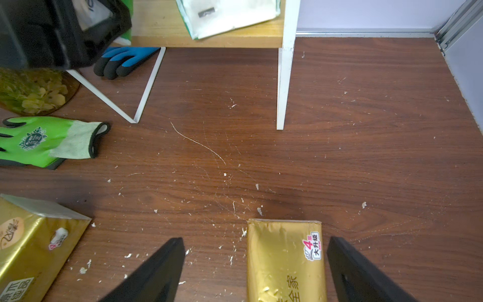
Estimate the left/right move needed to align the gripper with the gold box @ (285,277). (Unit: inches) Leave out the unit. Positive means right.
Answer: 1.3
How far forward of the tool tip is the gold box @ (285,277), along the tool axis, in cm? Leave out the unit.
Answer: 3.6
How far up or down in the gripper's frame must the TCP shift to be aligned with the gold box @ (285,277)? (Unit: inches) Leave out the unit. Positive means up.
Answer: -3.5
